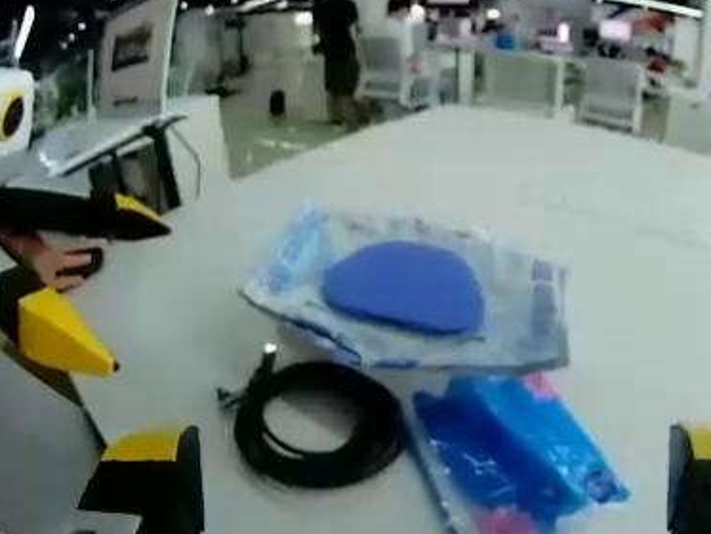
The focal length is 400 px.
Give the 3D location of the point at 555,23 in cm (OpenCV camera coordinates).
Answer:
(154.9, -201.1, 257.7)

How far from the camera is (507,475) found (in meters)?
0.193

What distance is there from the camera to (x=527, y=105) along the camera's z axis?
2.172m

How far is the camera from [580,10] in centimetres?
245.6

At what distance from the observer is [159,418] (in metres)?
0.272

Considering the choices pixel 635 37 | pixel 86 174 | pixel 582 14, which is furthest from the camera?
pixel 635 37

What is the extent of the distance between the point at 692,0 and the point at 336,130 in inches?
207.61

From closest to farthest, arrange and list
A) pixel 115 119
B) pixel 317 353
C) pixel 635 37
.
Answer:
1. pixel 317 353
2. pixel 115 119
3. pixel 635 37

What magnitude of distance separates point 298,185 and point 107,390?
446 millimetres

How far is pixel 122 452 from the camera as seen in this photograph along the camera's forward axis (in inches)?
3.20

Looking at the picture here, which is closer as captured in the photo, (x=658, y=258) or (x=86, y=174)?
(x=658, y=258)

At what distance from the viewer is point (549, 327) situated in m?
0.221

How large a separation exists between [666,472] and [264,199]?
59.9 cm

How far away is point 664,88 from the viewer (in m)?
2.081

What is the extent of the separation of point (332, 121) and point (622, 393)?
4.064m

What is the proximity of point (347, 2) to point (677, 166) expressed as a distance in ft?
10.572

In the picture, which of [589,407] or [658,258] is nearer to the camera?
[589,407]

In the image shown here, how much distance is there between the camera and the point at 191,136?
1.888 metres

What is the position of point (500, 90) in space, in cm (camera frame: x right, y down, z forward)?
(89.4, -113.9, 229.9)

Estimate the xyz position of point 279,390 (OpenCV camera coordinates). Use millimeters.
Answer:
(-58, 89, 284)

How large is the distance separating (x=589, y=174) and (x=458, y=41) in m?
3.141

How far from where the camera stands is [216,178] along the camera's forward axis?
2089 mm
